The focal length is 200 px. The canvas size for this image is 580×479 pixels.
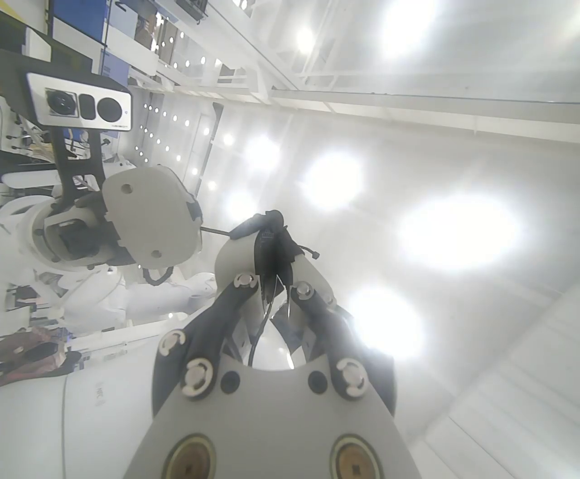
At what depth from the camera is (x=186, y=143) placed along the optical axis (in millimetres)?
6513

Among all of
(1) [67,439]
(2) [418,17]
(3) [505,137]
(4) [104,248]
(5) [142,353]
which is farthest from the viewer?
(2) [418,17]

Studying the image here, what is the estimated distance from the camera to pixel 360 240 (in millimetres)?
4283

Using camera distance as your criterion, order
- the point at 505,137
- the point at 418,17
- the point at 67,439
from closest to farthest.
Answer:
the point at 67,439 < the point at 505,137 < the point at 418,17

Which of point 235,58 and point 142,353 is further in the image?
point 235,58

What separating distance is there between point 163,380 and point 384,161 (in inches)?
188.26

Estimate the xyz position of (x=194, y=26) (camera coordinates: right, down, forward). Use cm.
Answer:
(-191.7, -476.4, 455.8)

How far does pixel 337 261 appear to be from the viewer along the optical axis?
451.6cm

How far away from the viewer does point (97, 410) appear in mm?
307

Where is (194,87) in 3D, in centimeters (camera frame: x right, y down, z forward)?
(-250.6, -444.5, 599.2)

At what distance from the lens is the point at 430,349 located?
389.5 centimetres

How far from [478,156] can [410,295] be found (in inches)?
105.21

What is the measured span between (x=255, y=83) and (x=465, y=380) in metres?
7.975

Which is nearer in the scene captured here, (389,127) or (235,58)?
(389,127)

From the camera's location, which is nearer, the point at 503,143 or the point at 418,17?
the point at 503,143

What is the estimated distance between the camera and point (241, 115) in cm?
571.5

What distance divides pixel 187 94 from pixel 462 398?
10.200 meters

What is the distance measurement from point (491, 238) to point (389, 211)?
5.292ft

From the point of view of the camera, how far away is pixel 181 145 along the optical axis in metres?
6.608

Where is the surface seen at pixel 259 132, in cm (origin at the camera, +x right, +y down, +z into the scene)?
(-52.7, -282.8, 541.1)

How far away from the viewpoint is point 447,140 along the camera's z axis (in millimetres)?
3573

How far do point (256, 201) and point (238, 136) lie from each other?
1975 millimetres

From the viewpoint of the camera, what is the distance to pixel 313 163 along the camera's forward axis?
15.554 feet
